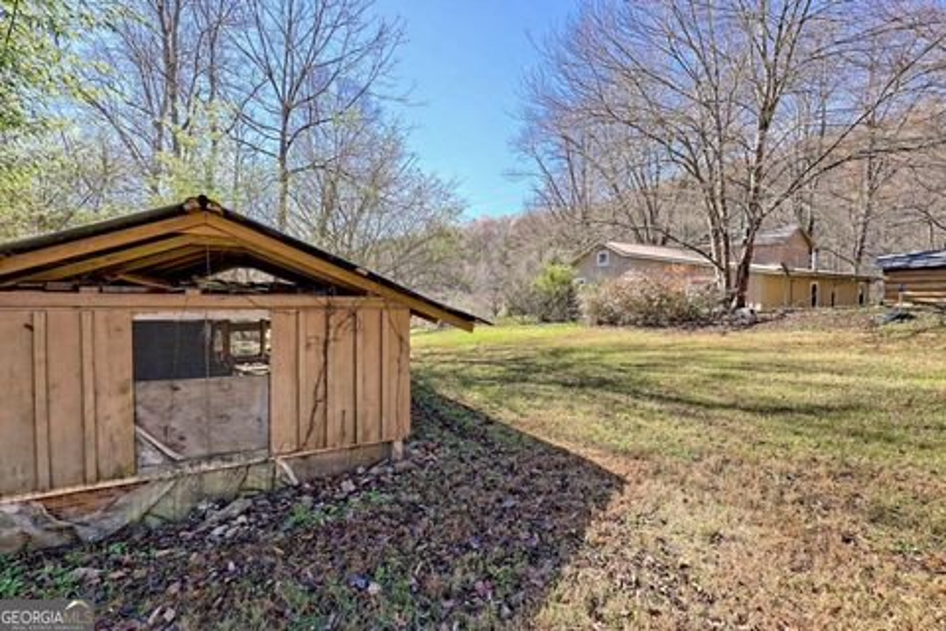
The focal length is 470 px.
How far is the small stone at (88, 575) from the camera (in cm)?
326.9
